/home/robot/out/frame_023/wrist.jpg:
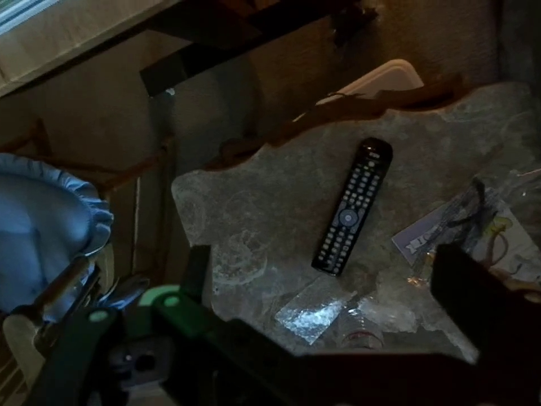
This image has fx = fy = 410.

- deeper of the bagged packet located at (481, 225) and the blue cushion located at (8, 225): The blue cushion
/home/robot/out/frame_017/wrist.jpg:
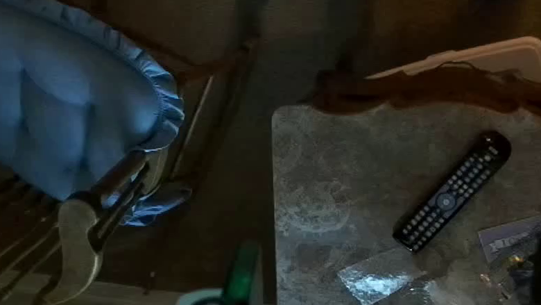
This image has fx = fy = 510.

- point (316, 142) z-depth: 781 mm
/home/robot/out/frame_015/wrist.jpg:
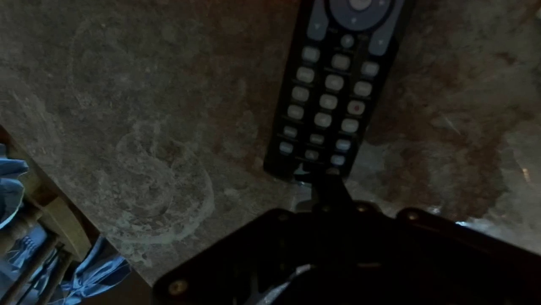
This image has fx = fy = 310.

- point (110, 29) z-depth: 184 mm
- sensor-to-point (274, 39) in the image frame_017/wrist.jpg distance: 1309 mm
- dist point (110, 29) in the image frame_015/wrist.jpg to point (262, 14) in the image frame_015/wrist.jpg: 93 mm
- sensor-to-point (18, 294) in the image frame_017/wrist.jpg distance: 1048 mm
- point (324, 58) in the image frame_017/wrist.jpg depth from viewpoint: 1276 mm
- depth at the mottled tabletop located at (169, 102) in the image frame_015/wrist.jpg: 196 mm
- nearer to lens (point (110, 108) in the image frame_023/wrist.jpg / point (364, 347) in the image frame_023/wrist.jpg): Point (364, 347) in the image frame_023/wrist.jpg
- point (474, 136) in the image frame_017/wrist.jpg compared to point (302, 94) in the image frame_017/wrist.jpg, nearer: Point (474, 136) in the image frame_017/wrist.jpg
